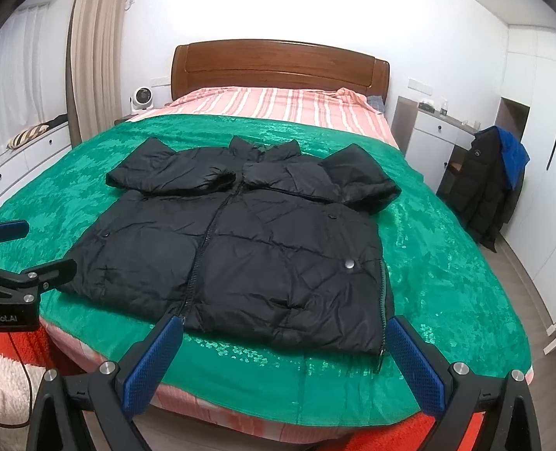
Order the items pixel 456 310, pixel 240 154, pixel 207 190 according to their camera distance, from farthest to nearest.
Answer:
pixel 240 154 → pixel 207 190 → pixel 456 310

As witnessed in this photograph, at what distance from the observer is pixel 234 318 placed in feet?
0.791

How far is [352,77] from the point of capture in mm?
1582

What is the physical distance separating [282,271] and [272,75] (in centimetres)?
184.7

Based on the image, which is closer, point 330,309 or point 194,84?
point 330,309

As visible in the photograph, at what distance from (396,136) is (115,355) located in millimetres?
2110

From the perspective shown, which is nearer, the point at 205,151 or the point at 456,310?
the point at 456,310

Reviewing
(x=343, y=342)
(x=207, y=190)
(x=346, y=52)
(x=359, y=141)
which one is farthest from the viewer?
(x=346, y=52)

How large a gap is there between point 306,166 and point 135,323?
43.6cm

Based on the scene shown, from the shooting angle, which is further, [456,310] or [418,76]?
[418,76]

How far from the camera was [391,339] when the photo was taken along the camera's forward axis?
97 millimetres

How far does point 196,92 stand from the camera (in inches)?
65.29

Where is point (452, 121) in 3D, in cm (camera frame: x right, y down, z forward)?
(140.5, -89.3, 144.3)

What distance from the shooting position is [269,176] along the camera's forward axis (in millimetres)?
457

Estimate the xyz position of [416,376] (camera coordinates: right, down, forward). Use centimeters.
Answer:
(5.5, 5.8, 6.9)

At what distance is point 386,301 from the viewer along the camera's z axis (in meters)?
0.261

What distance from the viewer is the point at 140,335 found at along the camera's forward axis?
0.764ft

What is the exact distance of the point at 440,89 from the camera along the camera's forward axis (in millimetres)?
1523

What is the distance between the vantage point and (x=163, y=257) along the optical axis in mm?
283

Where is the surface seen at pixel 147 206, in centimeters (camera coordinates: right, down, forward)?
(-22.3, -3.7, 36.8)

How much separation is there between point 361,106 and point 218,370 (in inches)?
71.90

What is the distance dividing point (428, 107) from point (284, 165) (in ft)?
5.661

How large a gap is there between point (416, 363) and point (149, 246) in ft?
1.054
